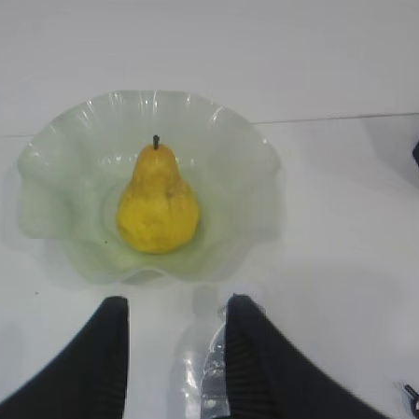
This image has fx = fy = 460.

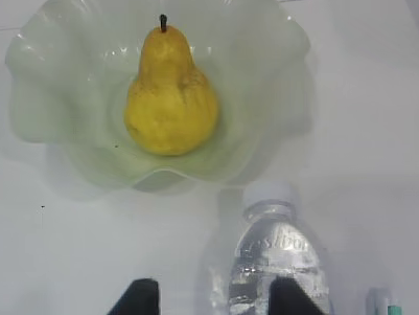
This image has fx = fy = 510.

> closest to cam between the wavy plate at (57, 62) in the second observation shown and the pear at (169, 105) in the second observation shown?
the pear
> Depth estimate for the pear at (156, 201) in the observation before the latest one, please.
0.345 metres
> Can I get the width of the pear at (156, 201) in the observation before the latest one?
0.062 metres
